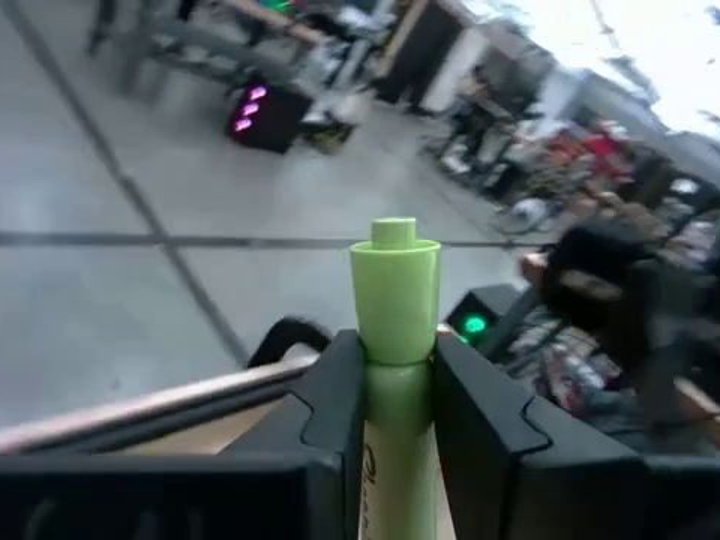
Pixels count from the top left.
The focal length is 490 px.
Q1. Is it the case that pixel (65, 323) is closer to the camera than the green marker near (393, 338)?
A1. No.

Q2. Next, the distance between pixel (234, 126) and the green marker near (393, 338).
A2. It comes to 3.77m.

Q3. Depth to pixel (60, 515), please.
A3. It's 0.04m away.

Q4. Is pixel (32, 126) less than 5m out from the lens?
A4. Yes.

Q5. Work out how far pixel (362, 227) is from pixel (500, 54).
A5. About 3.40m.

Q6. What's the camera's distance to pixel (500, 54)?
A6. Close to 5.63m.

Q7. Quick one: pixel (552, 150) nearer the lens than pixel (362, 227)?
A7. No.

Q8. For this image, is pixel (234, 126) less than 2.6m away from the camera?
A8. No.

